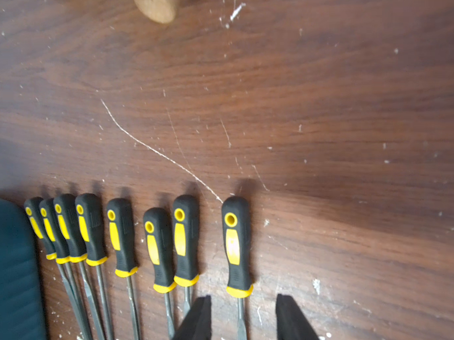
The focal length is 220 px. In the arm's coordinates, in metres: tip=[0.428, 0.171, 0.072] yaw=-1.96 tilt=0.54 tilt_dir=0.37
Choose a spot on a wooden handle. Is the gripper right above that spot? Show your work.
Wooden handle: pixel (155, 1)
Going straight down, the gripper lands at: (271, 261)
Offset right in the picture ≈ -0.056 m
Offset up in the picture ≈ 0.138 m
Picture right, in the arm's axes = (cos(yaw), sin(yaw)) = (cos(-1.96), sin(-1.96)) = (-0.379, -0.925)
Picture up, in the arm's axes = (-sin(yaw), cos(yaw)) = (0.925, -0.379)
Move = offset right × picture right + offset up × picture up = -0.056 × (-0.379, -0.925) + 0.138 × (0.925, -0.379) = (0.149, -0.001) m
Target = tip + move = (0.428, 0.171) + (0.149, -0.001) = (0.577, 0.170) m
Distance to move = √(0.149² + (-0.001)²) = 0.149 m
Lined up (within 0.02 m)? 0.149 ≥ 0.02, so no
